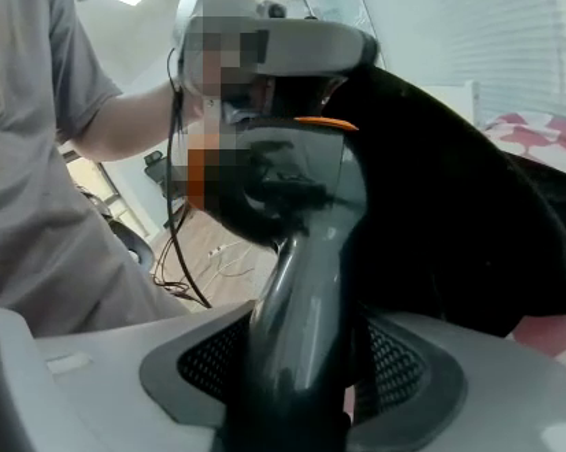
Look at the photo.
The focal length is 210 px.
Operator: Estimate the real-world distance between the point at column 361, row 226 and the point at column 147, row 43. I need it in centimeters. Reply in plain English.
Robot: The estimated distance from the point at column 147, row 43 to the point at column 361, row 226 is 366.8 centimeters.
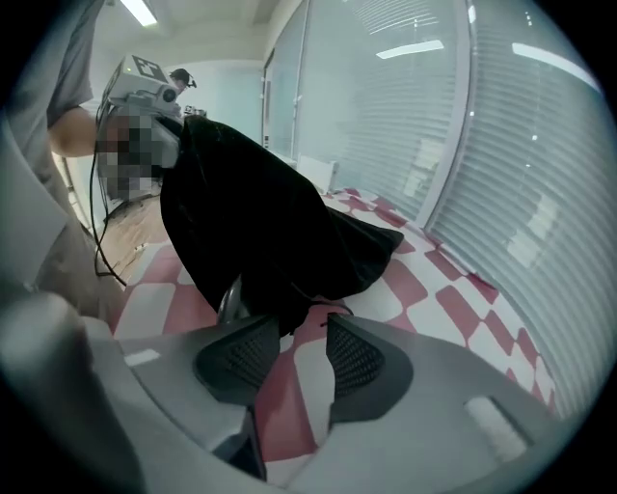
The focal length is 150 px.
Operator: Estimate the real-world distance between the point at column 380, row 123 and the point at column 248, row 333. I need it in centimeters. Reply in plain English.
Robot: The estimated distance from the point at column 248, row 333 to the point at column 380, row 123 is 60.6 centimeters.
